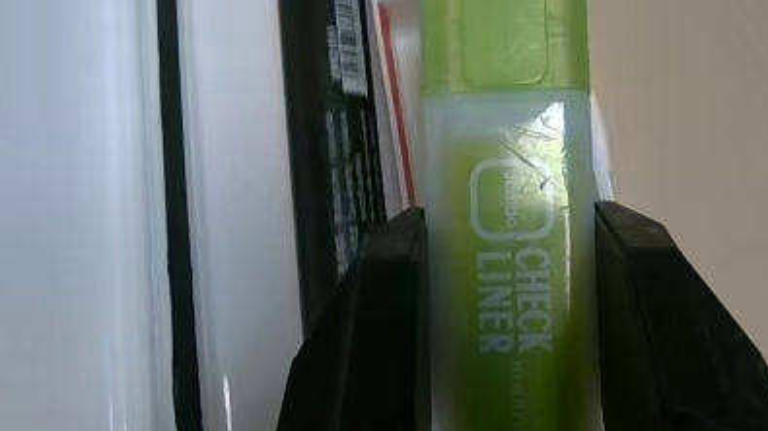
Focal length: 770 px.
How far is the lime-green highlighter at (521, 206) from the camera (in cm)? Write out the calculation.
Actual size ≈ 2.4 cm
Edge pixels: (427, 210), (594, 204)
Apparent size = √((594 − 427)² + (210 − 204)²) = 167 px
Depth = focal length × actual size ÷ apparent size = 770 × 2.4 ÷ 167 = 11.1 cm
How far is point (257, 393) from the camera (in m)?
0.149
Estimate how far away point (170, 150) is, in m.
0.162
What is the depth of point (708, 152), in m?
0.157
